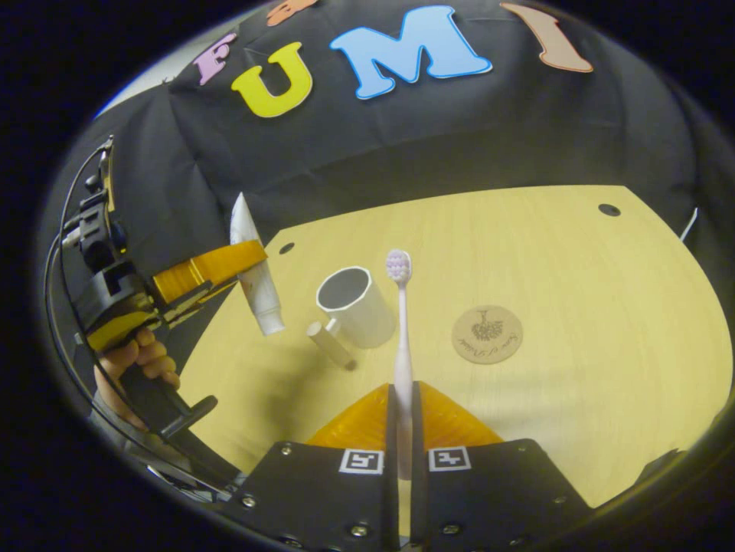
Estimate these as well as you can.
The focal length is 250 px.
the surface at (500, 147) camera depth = 17.6in
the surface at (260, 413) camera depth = 10.9in
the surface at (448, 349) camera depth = 10.4in
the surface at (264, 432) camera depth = 9.8in
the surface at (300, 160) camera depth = 26.8in
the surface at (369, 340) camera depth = 11.6in
